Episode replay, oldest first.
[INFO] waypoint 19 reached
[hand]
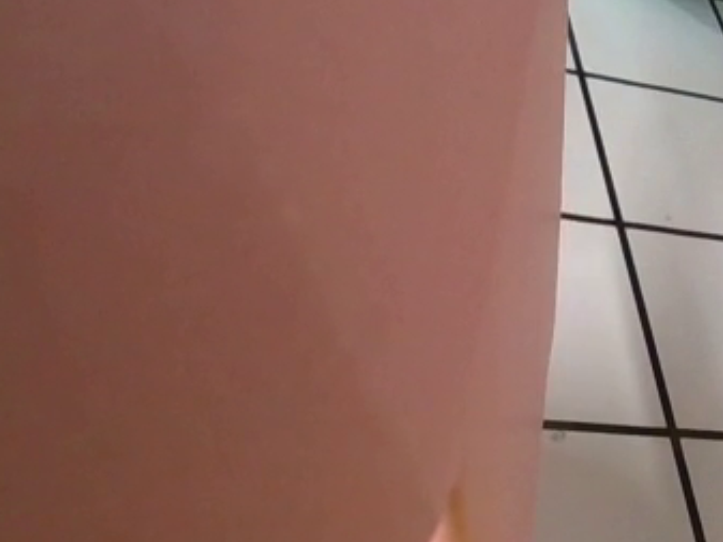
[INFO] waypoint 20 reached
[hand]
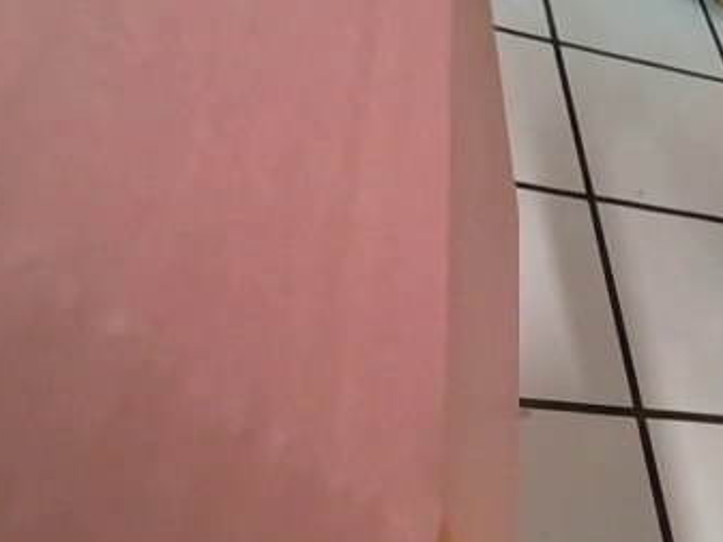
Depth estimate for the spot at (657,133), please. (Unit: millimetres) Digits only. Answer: 378
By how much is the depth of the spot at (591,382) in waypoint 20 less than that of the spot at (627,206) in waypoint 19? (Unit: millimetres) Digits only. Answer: 72
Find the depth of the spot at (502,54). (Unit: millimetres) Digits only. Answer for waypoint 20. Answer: 385
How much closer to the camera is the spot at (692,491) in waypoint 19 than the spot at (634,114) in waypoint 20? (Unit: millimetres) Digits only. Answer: 114
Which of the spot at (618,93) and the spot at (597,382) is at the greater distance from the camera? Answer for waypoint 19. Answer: spot at (618,93)
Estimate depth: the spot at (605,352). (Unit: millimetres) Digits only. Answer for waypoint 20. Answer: 292
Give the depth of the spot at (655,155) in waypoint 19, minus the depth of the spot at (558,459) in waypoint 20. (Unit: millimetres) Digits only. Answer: 121
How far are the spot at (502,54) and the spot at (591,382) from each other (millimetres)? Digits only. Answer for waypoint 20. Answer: 171
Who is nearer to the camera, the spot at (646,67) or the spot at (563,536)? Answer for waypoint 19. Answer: spot at (563,536)
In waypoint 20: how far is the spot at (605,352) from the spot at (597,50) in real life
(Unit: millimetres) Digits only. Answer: 180
